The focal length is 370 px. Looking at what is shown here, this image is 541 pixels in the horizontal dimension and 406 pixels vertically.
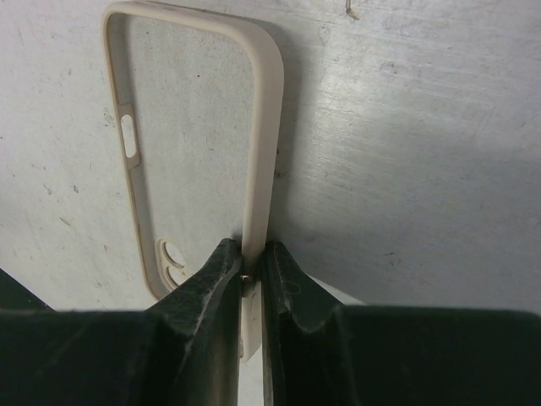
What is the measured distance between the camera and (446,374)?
1.20 inches

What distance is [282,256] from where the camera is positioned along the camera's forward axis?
0.119m

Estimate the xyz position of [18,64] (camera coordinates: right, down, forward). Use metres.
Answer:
(-0.134, -0.073, 0.188)

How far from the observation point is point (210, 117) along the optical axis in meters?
0.131

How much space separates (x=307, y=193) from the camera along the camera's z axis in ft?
0.425

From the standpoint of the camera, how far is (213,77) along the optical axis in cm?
12.2

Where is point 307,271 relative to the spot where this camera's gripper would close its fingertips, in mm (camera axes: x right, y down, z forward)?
(22, 9, -1)

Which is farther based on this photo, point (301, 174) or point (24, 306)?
point (24, 306)

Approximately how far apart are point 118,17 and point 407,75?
0.340 feet

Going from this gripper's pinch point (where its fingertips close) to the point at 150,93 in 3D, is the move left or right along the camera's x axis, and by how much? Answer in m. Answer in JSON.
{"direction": "left", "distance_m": 0.039}

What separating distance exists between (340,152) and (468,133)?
36mm

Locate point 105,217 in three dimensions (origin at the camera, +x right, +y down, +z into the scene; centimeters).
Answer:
(-9.9, 0.9, 21.6)

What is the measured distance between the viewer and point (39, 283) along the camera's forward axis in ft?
1.167

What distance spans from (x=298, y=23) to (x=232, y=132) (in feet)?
0.139

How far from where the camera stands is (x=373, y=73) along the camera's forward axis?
9.9 centimetres

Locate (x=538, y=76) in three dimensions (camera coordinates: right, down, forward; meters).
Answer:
(0.059, -0.028, 0.082)

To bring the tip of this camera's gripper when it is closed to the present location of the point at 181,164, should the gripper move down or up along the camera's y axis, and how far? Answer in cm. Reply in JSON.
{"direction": "up", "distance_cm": 3.4}

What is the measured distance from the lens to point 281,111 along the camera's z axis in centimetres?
11.9

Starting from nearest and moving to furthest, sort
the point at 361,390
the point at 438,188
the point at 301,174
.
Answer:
the point at 361,390 < the point at 438,188 < the point at 301,174

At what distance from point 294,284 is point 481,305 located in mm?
64

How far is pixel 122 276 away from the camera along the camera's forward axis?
9.58 inches

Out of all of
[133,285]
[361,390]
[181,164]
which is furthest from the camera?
[133,285]

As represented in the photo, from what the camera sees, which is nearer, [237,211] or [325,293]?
[325,293]

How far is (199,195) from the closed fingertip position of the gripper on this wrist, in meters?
0.031

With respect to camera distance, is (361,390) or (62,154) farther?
(62,154)

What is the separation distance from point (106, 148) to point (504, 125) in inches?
6.55

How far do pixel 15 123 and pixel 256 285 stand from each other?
0.622 ft
